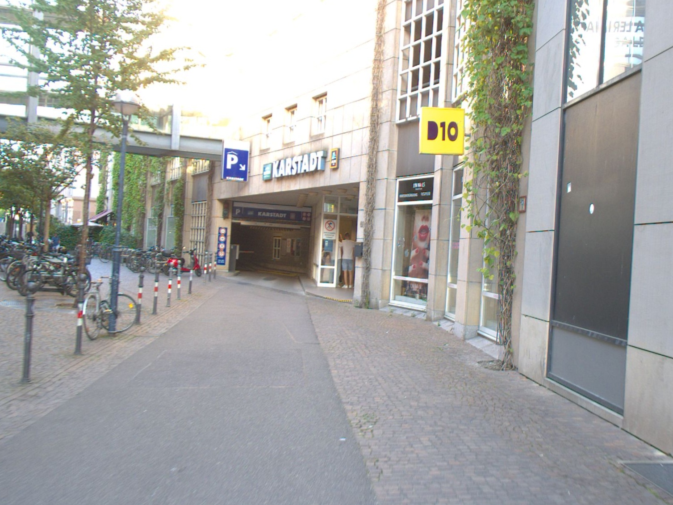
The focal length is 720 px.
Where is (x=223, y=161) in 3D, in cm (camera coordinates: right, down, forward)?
(-434, -334, 2788)

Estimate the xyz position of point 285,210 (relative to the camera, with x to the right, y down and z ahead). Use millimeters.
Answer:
(-2344, -1821, 33026)

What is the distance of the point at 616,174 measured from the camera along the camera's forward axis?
6.77 meters

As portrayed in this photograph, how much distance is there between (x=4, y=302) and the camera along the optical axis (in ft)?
52.6

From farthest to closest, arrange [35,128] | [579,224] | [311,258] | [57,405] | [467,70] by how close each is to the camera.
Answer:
[311,258]
[35,128]
[467,70]
[579,224]
[57,405]

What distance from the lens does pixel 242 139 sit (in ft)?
92.7

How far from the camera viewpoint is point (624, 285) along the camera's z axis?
6584 mm

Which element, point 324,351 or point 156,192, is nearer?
point 324,351

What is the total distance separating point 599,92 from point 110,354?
722cm

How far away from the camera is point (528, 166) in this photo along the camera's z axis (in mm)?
9543

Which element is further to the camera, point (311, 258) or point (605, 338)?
point (311, 258)

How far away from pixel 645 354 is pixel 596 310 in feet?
3.71

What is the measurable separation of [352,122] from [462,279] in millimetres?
8454

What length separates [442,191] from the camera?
1583 cm

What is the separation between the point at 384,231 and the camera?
18615 millimetres

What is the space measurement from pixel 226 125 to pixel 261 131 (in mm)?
4532

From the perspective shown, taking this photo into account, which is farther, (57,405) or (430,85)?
(430,85)

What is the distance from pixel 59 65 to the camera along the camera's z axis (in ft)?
50.3

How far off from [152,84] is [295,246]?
21061mm

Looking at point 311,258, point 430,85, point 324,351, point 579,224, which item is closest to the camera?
point 579,224

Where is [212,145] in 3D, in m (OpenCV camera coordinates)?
(-5.03, -4.12, 29.54)

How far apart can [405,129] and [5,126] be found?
1672cm

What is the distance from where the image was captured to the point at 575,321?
7488 millimetres
